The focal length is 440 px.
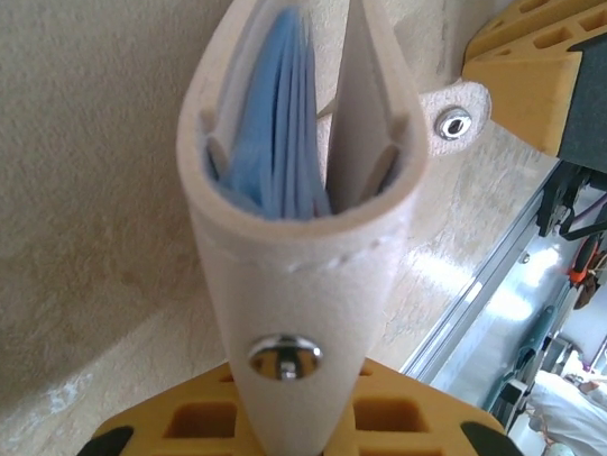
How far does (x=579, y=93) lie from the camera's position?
13.2 cm

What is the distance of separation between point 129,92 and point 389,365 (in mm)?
215

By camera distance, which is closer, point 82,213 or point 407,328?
point 82,213

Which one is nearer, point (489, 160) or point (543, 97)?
point (543, 97)

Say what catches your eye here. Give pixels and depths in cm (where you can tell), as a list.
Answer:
- blue pockets (276, 124)
- card holder (304, 283): 4.2 cm

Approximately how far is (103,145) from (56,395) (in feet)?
0.18

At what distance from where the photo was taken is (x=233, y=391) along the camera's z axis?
75 mm

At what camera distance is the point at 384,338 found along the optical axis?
0.22m

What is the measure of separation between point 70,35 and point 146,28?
0.042ft

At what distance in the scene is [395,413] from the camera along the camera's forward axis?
0.07 metres

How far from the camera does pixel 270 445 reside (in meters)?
0.06

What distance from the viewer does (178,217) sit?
0.09 meters

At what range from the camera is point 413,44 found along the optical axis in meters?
0.14

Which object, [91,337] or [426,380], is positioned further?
[426,380]

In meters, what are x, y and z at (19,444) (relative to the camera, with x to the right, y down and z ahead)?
(-0.057, 0.044, 0.087)

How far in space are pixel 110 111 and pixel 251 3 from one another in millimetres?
30

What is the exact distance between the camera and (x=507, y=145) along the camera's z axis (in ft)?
0.81

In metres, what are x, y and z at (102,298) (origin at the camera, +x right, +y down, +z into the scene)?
(-0.041, 0.014, 0.088)
